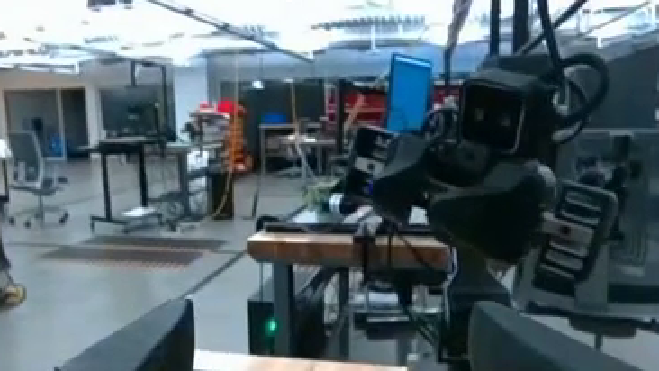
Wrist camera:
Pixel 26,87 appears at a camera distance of 559 centimetres.
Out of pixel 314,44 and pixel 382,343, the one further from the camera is pixel 314,44.
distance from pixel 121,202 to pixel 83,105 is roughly 111 centimetres
